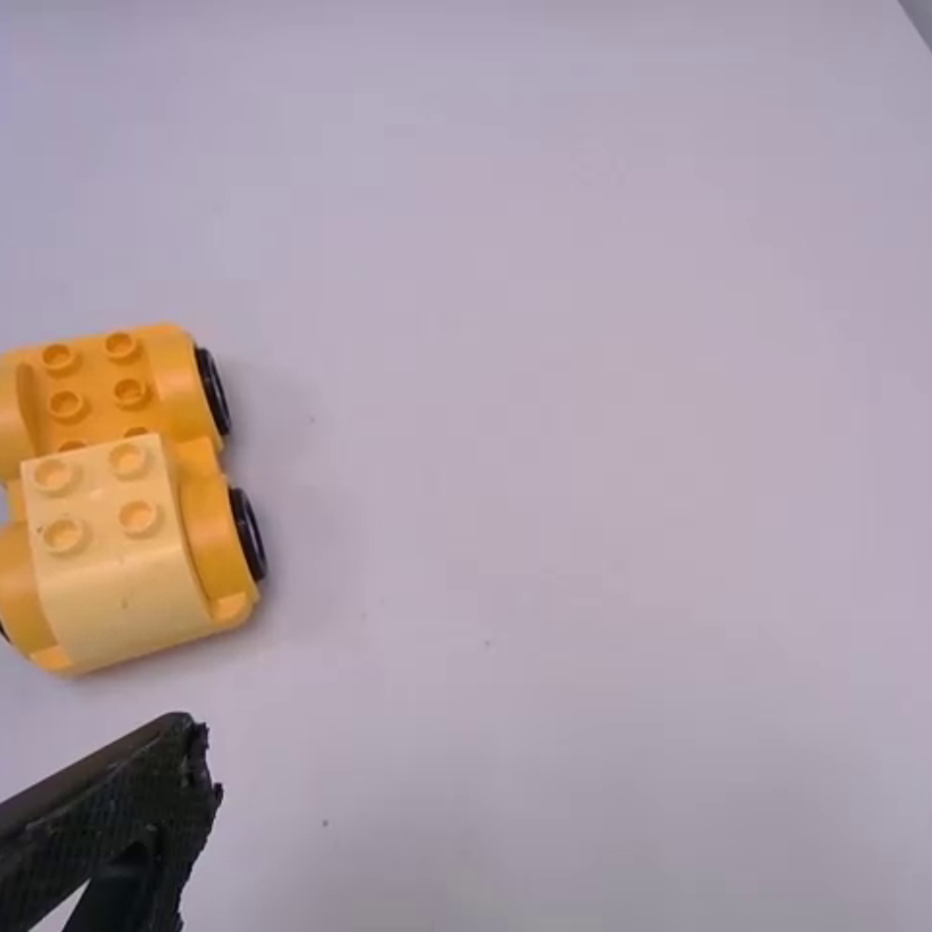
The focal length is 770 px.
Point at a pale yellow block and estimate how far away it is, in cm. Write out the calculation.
Location: (123, 556)
Edge pixels: (84, 450), (134, 655)
Size in pixels = √((134 − 84)² + (655 − 450)²) = 211 px
Real size ≈ 5.2 cm
Distance from the camera = focal length × real size ÷ size in pixels = 770 × 5.2 ÷ 211 = 19.0 cm
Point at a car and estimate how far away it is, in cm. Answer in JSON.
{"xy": [113, 494], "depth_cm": 18.2}
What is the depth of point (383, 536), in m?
0.231
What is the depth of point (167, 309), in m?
0.250
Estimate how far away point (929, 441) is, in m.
0.289
